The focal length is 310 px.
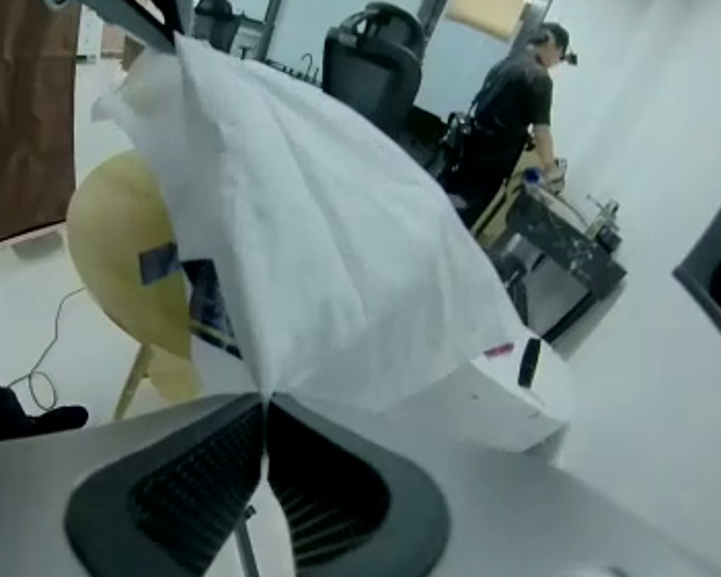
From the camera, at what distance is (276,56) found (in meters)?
2.768

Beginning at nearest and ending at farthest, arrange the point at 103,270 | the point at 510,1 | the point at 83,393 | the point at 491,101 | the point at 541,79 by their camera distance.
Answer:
the point at 103,270 < the point at 83,393 < the point at 541,79 < the point at 491,101 < the point at 510,1

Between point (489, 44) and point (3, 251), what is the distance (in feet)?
11.363

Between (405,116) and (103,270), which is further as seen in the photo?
(405,116)

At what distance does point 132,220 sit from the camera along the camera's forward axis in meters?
0.340

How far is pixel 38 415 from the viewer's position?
0.546 meters

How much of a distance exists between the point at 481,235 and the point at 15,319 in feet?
8.248

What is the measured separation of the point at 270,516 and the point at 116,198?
91.1 cm

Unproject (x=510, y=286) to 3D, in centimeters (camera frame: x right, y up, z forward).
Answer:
(70.6, -0.2, 147.6)

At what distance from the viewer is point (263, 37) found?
268.1cm

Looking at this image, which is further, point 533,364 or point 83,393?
point 533,364

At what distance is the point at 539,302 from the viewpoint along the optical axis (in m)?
1.641

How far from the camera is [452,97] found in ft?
8.038

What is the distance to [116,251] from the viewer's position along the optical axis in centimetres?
29.9

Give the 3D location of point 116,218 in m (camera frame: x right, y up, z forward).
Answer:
(-0.330, 0.090, 0.329)

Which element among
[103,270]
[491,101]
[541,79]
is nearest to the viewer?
[103,270]

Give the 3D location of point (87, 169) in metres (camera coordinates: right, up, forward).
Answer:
(-1.530, 0.663, 1.227)

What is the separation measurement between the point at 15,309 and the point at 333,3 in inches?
137.70

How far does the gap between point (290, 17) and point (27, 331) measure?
3.600m

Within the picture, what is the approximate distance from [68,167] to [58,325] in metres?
0.559

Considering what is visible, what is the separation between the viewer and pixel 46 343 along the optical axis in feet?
2.192

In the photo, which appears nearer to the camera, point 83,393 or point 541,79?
point 83,393

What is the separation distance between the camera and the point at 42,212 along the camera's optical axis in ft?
2.223
